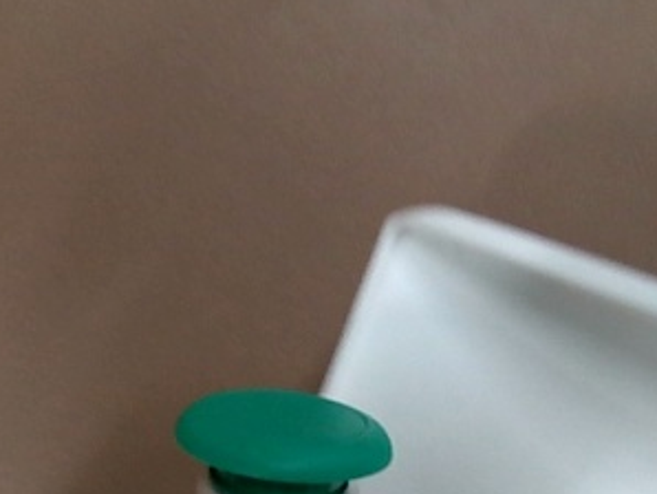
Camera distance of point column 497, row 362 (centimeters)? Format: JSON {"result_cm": 24.3}
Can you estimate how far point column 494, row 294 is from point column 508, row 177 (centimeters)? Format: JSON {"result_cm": 4.2}
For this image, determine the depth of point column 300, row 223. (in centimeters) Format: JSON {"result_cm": 26.9}
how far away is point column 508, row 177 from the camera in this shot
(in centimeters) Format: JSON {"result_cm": 26.5}
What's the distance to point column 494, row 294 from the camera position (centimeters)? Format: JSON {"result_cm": 24.3}
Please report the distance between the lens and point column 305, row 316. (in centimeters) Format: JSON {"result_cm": 27.1}
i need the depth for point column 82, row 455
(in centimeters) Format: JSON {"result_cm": 27.4}
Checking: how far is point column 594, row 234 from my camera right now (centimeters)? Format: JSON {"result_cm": 26.5}
